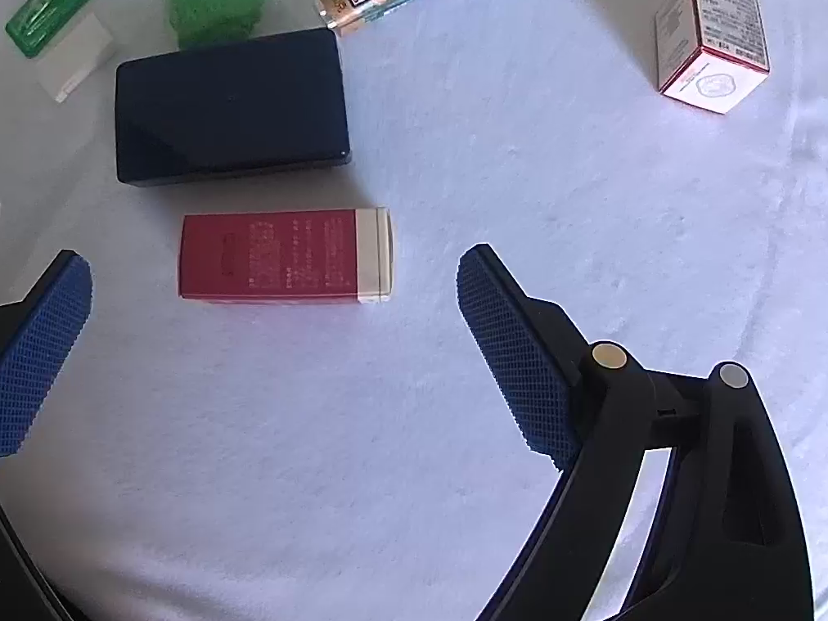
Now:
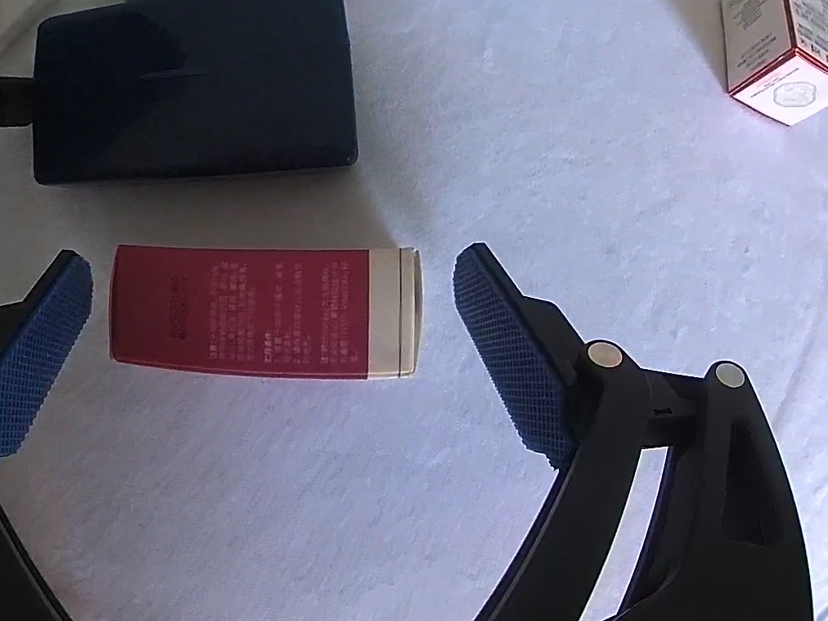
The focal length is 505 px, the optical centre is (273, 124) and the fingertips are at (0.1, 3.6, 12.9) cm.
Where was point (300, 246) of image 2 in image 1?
[309, 208]
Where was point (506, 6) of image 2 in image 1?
[465, 39]
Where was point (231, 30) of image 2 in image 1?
[259, 69]
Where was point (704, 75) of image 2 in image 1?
[636, 79]
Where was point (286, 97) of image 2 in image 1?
[298, 113]
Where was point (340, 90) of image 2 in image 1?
[337, 109]
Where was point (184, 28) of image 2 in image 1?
[225, 68]
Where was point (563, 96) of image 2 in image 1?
[509, 104]
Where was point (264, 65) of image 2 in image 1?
[282, 92]
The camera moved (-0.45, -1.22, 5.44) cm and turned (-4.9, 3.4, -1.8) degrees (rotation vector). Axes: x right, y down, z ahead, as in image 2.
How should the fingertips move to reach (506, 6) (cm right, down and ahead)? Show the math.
Same point in image 1: (465, 39)
Lens distortion: too large to triangulate
Estimated depth ≈ 14.5 cm
Right of the camera ≈ 7.4 cm
Down from the camera ≈ -3.7 cm
Offset = (right, down, depth) - fingertips = (7.4, -3.7, 14.5) - (0.1, 3.6, 12.9) = (7.3, -7.3, 1.6) cm
Between the fingers? no
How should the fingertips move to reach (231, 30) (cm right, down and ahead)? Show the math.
Same point in image 1: (259, 69)
Lens distortion: small
Without the rotation = (259, 69) rotated by (4.9, -3.4, 1.8) degrees = (231, 24)
Parallax in y = 24 - 30 = -6 px, too small to triangulate
Estimated depth ≈ 12.8 cm
Right of the camera = (x - centre x) · depth / focal length = (231 - 273) · 12.8 / 505 = -1.1 cm
Down from the camera = (y - centre y) · depth / focal length = (30 - 124) · 12.8 / 505 = -2.4 cm
Offset = (right, down, depth) - fingertips = (-1.1, -2.4, 12.8) - (0.1, 3.6, 12.9) = (-1.2, -6.0, -0.1) cm
Between the fingers? no
